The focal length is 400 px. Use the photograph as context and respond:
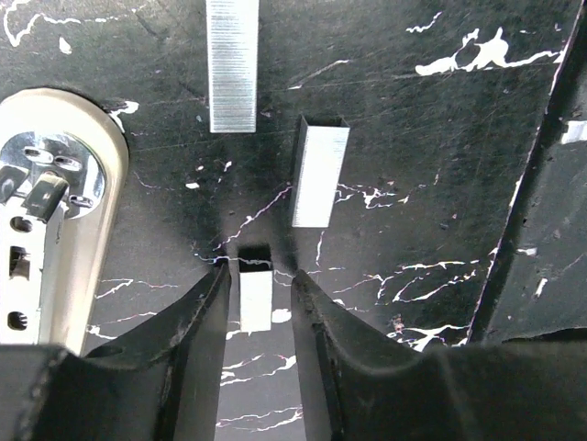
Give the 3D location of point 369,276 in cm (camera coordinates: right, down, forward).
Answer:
(3.0, 2.2, 16.1)

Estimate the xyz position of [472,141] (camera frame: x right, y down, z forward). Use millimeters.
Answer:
(58, -25, 133)

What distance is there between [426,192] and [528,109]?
0.129 feet

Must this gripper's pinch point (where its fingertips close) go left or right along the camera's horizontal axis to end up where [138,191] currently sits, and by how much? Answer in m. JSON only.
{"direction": "left", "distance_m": 0.035}

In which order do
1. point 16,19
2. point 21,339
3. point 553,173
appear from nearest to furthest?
1. point 16,19
2. point 21,339
3. point 553,173

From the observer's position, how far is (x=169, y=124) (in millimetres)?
111

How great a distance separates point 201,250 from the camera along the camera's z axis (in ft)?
0.46

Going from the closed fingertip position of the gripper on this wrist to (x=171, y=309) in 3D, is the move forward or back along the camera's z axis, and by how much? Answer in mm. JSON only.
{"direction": "back", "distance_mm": 52}

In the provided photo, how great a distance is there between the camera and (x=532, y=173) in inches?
5.97

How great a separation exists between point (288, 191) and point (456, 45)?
0.06 m

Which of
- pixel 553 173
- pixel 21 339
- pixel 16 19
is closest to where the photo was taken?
pixel 16 19

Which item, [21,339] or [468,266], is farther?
[468,266]

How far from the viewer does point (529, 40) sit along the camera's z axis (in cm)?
11.7

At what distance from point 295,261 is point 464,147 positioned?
6.9 centimetres

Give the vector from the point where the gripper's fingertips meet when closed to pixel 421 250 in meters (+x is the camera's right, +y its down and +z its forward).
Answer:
(0.063, -0.008, 0.009)

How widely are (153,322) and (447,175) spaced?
0.11 meters

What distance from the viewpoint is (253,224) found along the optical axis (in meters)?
0.14

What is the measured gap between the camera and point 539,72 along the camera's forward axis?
4.84 inches

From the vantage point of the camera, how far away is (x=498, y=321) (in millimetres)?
201

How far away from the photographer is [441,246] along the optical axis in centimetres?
15.8

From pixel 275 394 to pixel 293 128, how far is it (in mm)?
142

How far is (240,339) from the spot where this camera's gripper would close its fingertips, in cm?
4.1

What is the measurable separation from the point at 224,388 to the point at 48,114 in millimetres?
146

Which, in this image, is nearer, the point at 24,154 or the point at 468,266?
the point at 24,154

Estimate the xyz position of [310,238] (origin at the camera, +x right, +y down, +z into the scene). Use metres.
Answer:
(0.006, 0.006, 0.144)

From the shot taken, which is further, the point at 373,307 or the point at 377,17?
the point at 373,307

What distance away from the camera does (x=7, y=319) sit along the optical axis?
106 mm
